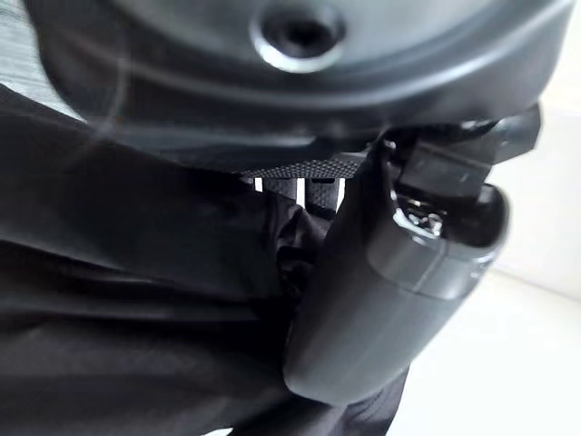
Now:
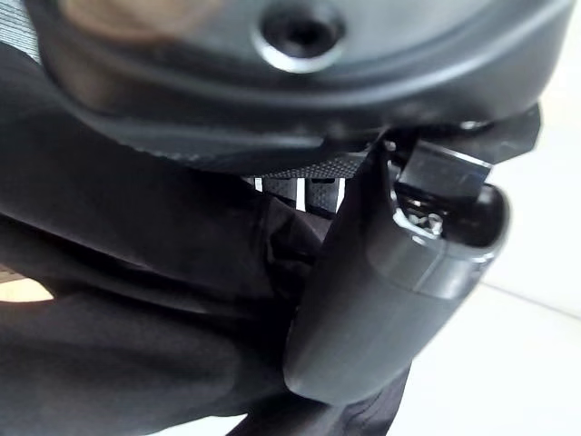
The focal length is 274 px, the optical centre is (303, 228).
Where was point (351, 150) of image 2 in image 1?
on the gripper
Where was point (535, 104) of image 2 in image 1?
on the gripper
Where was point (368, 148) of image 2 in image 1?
on the gripper
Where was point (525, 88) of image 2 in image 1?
on the gripper
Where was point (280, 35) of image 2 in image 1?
on the gripper
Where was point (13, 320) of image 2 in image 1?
out of view
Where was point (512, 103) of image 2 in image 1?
on the gripper
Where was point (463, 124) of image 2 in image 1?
on the gripper
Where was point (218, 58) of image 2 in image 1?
on the gripper
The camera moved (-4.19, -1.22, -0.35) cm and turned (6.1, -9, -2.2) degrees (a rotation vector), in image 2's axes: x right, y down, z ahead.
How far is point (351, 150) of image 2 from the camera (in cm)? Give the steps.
In image 1: it moves with the camera, so can't triangulate
Estimated depth ≈ 6.5 cm
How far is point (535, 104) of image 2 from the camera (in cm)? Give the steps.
In image 1: it moves with the camera, so can't triangulate
Estimated depth ≈ 5.5 cm
